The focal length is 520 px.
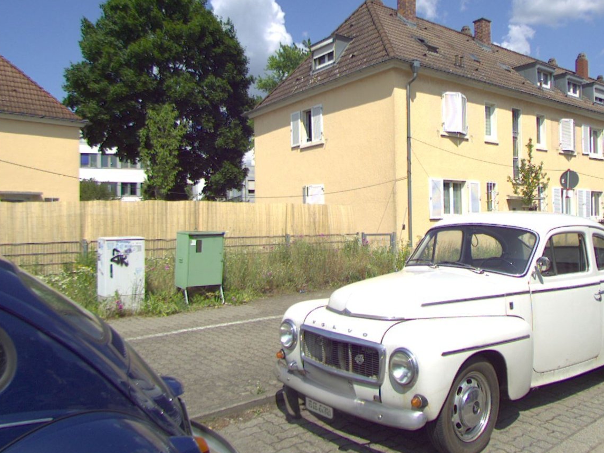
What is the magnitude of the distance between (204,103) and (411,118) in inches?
523

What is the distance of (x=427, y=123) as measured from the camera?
17.1 meters

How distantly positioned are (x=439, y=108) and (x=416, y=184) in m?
2.78

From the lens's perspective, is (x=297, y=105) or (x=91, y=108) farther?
(x=91, y=108)

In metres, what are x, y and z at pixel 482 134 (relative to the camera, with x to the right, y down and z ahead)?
(6.65, -3.24, 18.83)

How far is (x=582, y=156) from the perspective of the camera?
906 inches

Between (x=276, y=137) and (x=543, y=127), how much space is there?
11.2 metres

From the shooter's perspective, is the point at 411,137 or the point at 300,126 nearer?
the point at 411,137

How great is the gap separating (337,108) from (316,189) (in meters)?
2.97

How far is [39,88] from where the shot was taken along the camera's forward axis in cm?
2507

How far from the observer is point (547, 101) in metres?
21.1

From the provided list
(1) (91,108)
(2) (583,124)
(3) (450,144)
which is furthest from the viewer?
(1) (91,108)

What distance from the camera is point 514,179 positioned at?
695 inches

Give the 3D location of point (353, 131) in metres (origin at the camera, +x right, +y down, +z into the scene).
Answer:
(1.80, -3.16, 17.98)

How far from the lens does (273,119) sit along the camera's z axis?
22193 millimetres

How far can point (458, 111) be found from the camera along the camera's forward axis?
17657 millimetres

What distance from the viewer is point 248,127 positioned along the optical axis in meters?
30.6

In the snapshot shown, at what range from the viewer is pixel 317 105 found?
19.5 m

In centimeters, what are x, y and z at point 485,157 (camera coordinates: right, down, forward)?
(678, -243, 1894)

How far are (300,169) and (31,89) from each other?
13769 mm

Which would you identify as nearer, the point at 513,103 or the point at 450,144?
the point at 450,144

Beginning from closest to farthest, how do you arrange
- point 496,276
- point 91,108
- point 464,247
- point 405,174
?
1. point 496,276
2. point 464,247
3. point 405,174
4. point 91,108

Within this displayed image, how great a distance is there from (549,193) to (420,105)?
553 cm
